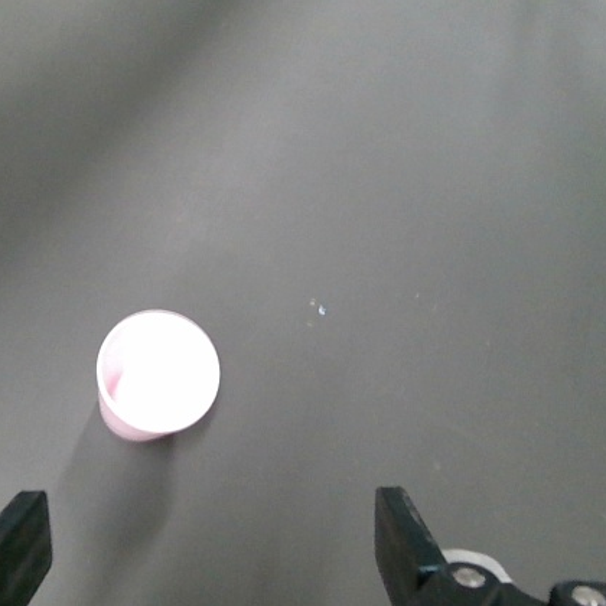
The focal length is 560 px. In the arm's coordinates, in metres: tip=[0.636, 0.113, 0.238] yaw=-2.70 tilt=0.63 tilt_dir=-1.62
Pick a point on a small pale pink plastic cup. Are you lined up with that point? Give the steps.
Small pale pink plastic cup: pixel (137, 398)
Going straight down, the gripper lands at: (120, 563)
Offset right in the image: about 0.003 m
Offset up in the image: about 0.111 m
Image right, in the arm's axes = (cos(yaw), sin(yaw)) = (cos(-2.70), sin(-2.70)) = (-0.904, -0.427)
Image up, in the arm's axes = (-sin(yaw), cos(yaw)) = (0.427, -0.904)
Move = offset right * image right + offset up * image up = 0.003 * (-0.904, -0.427) + 0.111 * (0.427, -0.904) = (0.045, -0.102) m
Goal = tip + move = (0.636, 0.113) + (0.045, -0.102) = (0.681, 0.011) m
Distance to move = sqrt(0.045^2 + (-0.102)^2) = 0.111 m
Lined up (within 0.02 m)? 0.111 >= 0.02, so no
